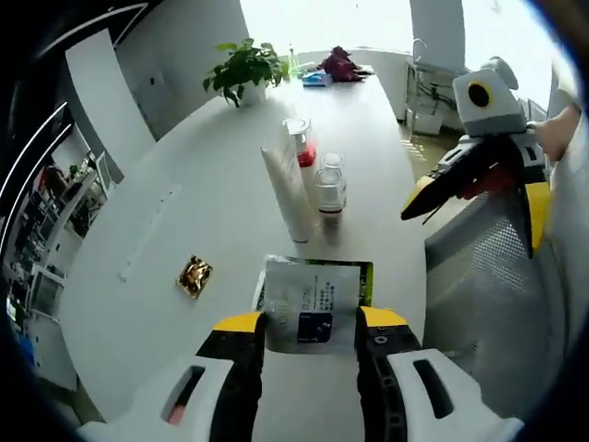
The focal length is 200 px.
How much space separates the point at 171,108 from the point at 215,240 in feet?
10.471

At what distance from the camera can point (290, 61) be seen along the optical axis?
3.592 ft

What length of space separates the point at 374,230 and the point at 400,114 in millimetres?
2247

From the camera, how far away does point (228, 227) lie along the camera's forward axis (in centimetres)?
35.4

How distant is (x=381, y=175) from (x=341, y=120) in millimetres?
281

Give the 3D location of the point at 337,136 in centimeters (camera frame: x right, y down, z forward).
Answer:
(11.3, -22.1, 47.5)

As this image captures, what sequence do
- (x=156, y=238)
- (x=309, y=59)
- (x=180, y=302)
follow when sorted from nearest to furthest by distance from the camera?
(x=180, y=302)
(x=156, y=238)
(x=309, y=59)

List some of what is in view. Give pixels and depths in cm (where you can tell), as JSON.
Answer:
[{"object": "mesh chair", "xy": [490, 278]}, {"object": "silver sachet", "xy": [310, 304], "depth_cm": 11.5}, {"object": "red-capped bottle", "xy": [302, 147], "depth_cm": 21.5}, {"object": "white table", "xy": [184, 211], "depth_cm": 41.2}, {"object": "white tube", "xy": [288, 194], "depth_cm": 19.0}, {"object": "green sachet", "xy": [364, 270], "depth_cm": 25.2}]

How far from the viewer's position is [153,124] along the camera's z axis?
239.9cm

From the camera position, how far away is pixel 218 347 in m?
0.068

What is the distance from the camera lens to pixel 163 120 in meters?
2.412

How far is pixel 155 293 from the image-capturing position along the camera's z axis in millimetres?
291

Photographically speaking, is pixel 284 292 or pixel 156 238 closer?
pixel 284 292

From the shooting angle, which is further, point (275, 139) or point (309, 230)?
point (309, 230)

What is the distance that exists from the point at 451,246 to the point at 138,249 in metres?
0.637

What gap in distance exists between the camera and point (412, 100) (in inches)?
59.94

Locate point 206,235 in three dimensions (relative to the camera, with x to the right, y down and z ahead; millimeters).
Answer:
(-169, 28, 353)

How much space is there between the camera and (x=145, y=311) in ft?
0.884
